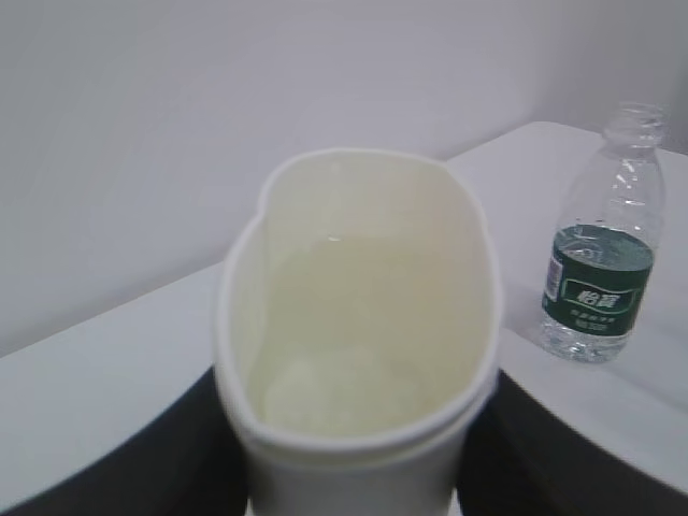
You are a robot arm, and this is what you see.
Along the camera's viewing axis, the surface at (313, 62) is 48.0 centimetres out.
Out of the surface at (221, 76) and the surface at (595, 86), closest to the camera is the surface at (221, 76).
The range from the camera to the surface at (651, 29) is 91.8 centimetres.
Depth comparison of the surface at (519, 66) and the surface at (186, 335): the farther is the surface at (519, 66).
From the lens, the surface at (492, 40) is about 64.5 centimetres away.
